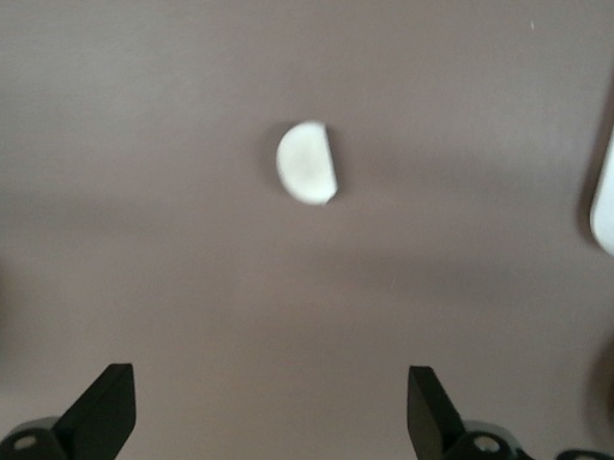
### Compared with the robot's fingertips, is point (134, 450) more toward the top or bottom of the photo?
Bottom

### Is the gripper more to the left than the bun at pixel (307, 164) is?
Yes

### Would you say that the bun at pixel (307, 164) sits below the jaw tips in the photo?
No

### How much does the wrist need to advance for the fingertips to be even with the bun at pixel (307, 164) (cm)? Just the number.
20.9

